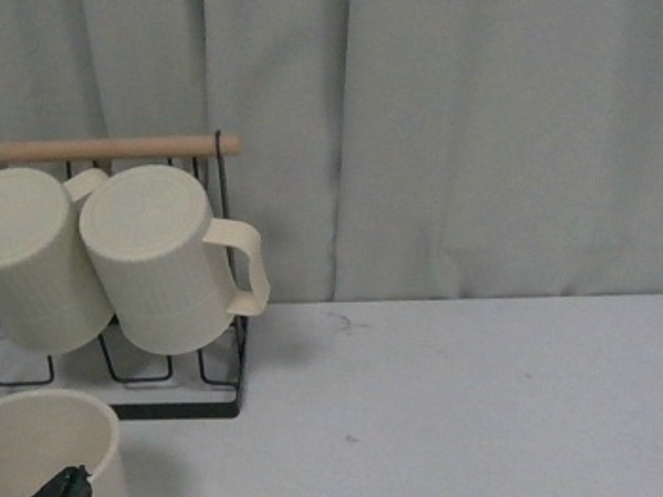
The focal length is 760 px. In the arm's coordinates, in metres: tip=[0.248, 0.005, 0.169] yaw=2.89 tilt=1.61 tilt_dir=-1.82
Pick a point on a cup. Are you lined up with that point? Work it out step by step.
Cup: at (155, 240)
Going straight down, the gripper lands: below the image
Error right in the image ~ -0.096 m
Error up in the image ~ 0.310 m
Image right, in the arm's axes = (cos(yaw), sin(yaw)) = (cos(2.89), sin(2.89)) = (-0.969, 0.249)
Image up, in the arm's axes = (-sin(yaw), cos(yaw)) = (-0.249, -0.969)
Move = error right * image right + error up * image up = -0.096 * (-0.969, 0.249) + 0.310 * (-0.249, -0.969) = (0.016, -0.324) m
New position = tip + move = (0.248, 0.005) + (0.016, -0.324) = (0.264, -0.319) m
Distance to move = sqrt(0.016**2 + (-0.324)**2) = 0.324 m
Lined up (within 0.02 m)? 0.324 >= 0.02, so no
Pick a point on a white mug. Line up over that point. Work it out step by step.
White mug: at (8, 231)
Going straight down, the gripper lands: below the image
Error right in the image ~ -0.180 m
Error up in the image ~ 0.314 m
Image right, in the arm's axes = (cos(yaw), sin(yaw)) = (cos(2.89), sin(2.89)) = (-0.969, 0.249)
Image up, in the arm's axes = (-sin(yaw), cos(yaw)) = (-0.249, -0.969)
Move = error right * image right + error up * image up = -0.180 * (-0.969, 0.249) + 0.314 * (-0.249, -0.969) = (0.096, -0.349) m
New position = tip + move = (0.248, 0.005) + (0.096, -0.349) = (0.344, -0.344) m
Distance to move = sqrt(0.096**2 + (-0.349)**2) = 0.362 m
Lined up before moving (within 0.02 m)? 0.362 >= 0.02, so no
